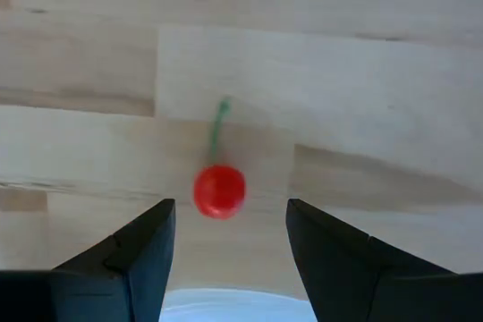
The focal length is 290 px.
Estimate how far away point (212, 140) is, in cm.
13.0
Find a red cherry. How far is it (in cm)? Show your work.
Pixel: (219, 190)
Endpoints: (220, 102), (220, 218)
Size in pixels = 218 - 102 = 116 px
True size ≈ 5.1 cm
Distance from the camera = focal length · true size / size in pixels = 290 · 5.1 / 116 = 12.8 cm
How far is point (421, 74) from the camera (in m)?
0.12
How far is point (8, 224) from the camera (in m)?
0.14
